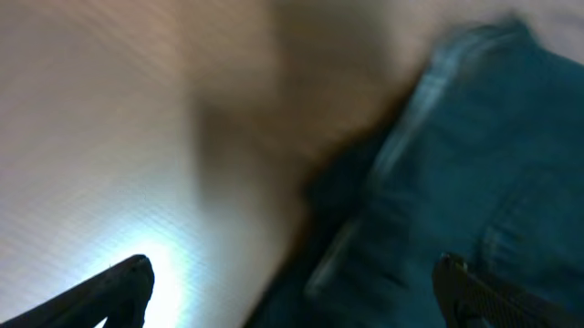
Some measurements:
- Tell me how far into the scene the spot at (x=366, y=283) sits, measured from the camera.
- 22.5 cm.
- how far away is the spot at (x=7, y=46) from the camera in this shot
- 17.2 cm.
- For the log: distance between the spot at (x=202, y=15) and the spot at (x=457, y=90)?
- 20.8 cm.
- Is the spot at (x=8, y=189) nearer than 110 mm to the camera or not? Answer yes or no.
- No.
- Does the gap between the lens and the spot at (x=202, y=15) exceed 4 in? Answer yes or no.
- Yes.
